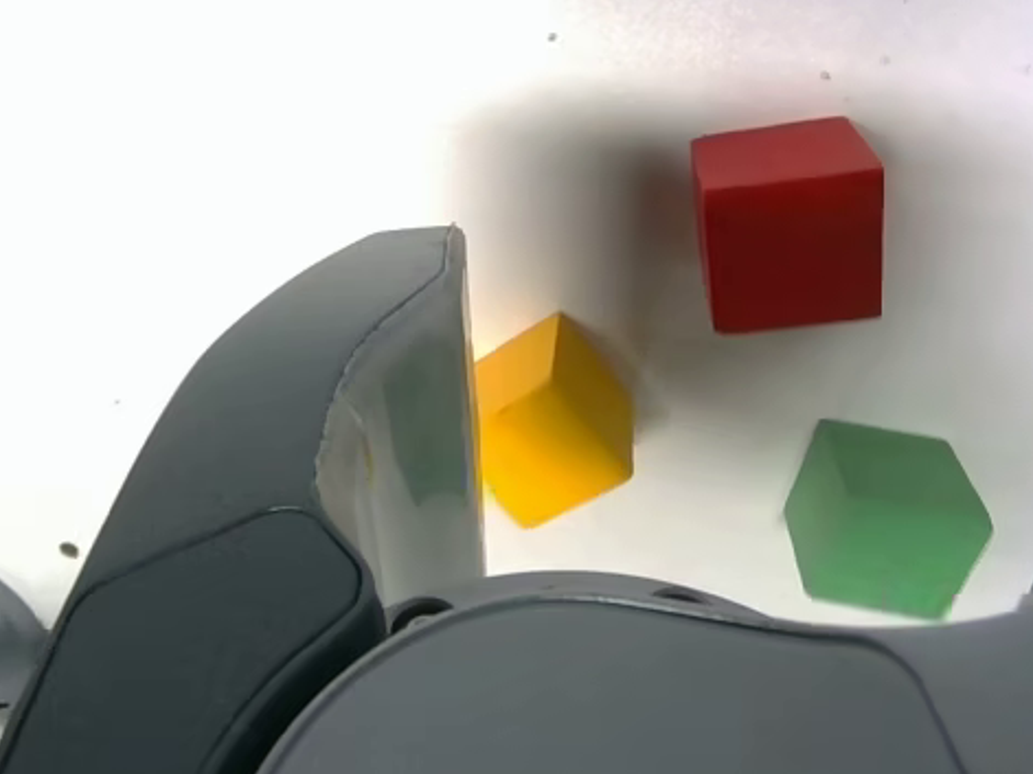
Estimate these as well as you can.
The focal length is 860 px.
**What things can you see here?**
Red, yellow and green cubes, and a grey gripper

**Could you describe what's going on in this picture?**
A dark grey gripper reaches in from the bottom and left over a bright white surface. Three plain cubes rest on the surface: a red one at the upper right, a yellow one beside the gripper's finger, and a green one at the lower right. A soft shadow falls across the surface around them, and there are a few small dark specks.

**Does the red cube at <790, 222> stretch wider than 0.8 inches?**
Yep.

